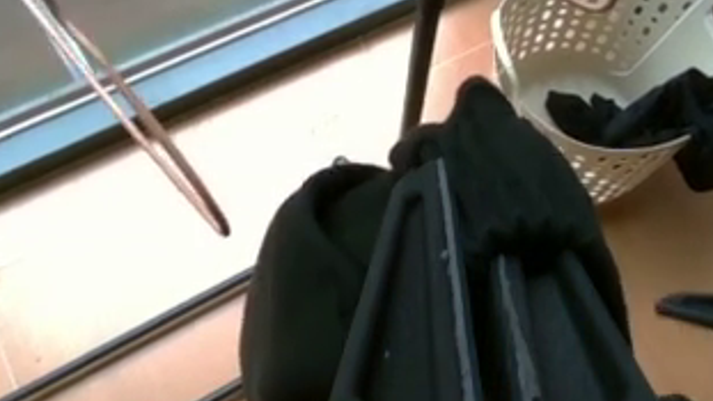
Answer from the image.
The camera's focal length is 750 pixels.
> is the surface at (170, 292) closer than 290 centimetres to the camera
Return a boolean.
True
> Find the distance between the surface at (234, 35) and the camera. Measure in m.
1.484 metres.
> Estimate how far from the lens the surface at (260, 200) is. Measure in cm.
140.1 centimetres.
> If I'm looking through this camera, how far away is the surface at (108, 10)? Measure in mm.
1287 millimetres.
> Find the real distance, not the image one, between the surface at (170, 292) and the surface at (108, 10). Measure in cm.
48.9 centimetres.
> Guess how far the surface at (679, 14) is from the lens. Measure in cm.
127.8 centimetres.
